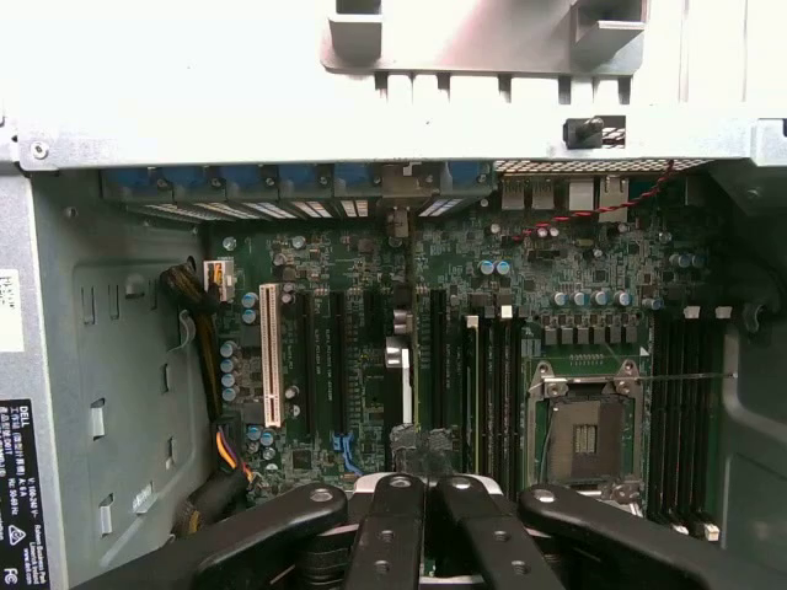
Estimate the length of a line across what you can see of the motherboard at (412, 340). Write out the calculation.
True span ~ 31.8 cm
Endpoints: (219, 333), (717, 353)
Span in the image = sqrt((717 - 219)**2 + (353 - 333)**2) = 498 px
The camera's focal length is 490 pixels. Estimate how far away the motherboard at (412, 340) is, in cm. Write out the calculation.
Distance = focal length * true span / span in the image = 490 * 31.8 / 498 = 31.3 cm
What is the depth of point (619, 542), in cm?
8.5
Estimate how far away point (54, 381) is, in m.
0.16
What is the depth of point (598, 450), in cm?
31.2
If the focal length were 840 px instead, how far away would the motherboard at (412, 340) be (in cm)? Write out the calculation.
Distance = focal length * true span / span in the image = 840 * 31.8 / 498 = 53.6 cm
